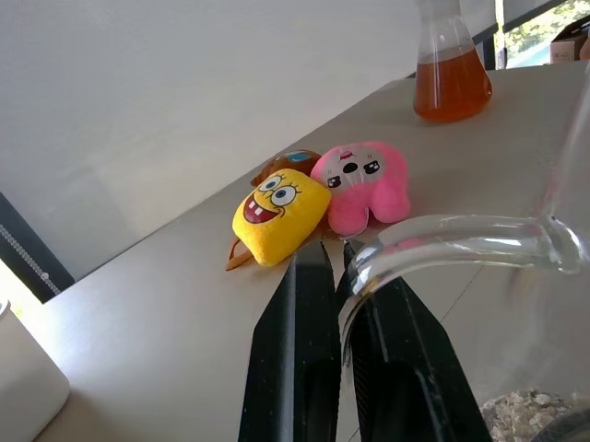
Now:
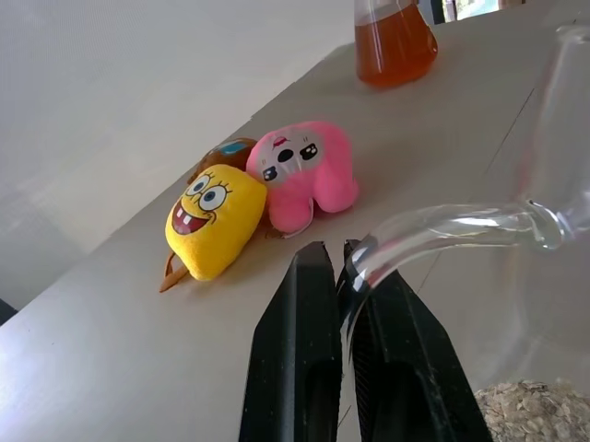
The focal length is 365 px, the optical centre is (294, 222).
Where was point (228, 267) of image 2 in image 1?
[286, 258]
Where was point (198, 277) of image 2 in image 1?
[261, 262]
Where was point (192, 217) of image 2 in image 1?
[263, 210]
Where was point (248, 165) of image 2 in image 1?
[313, 172]
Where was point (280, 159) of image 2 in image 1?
[345, 171]
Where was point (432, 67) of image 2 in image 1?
[485, 108]
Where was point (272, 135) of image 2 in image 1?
[339, 150]
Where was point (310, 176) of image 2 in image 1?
[370, 188]
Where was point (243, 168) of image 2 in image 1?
[309, 175]
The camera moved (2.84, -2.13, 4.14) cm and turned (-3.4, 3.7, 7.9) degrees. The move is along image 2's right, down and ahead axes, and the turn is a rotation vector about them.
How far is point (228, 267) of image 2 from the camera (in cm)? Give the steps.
In image 1: (286, 258)
Lens distortion: small
Without the rotation = (286, 258) rotated by (3.4, -3.7, -7.9) degrees = (266, 239)
Disparity in x = 266 - 228 = 38 px
Pixels from centre = 266 - 294 = -28 px
Depth = (focal length × move right - pixels from centre × move ahead) / disparity = (365 × 2.84 - (-28) × 4.14) / 38 = (1036.6 - (-115.92)) / 38 = 1152.52 / 38 = 30.3 cm
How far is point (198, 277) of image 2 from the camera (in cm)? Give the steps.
In image 1: (261, 262)
Lens distortion: small
Without the rotation = (261, 262) rotated by (3.4, -3.7, -7.9) degrees = (242, 246)
Disparity in x = 242 - 198 = 44 px
Pixels from centre = 242 - 294 = -52 px
Depth = (focal length × move right - pixels from centre × move ahead) / disparity = (365 × 2.84 - (-52) × 4.14) / 44 = (1036.6 - (-215.28)) / 44 = 1251.88 / 44 = 28.5 cm
